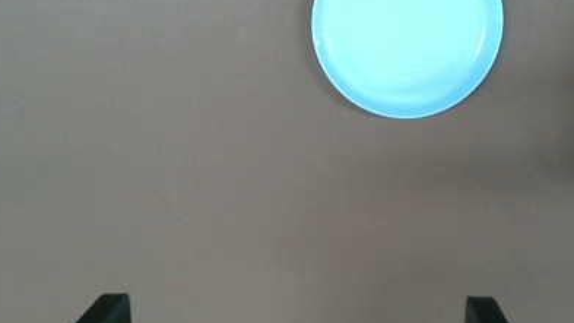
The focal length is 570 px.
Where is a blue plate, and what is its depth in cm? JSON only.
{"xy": [408, 9], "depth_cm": 56.0}
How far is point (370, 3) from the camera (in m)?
0.56
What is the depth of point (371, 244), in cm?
61.1
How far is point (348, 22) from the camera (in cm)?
56.3
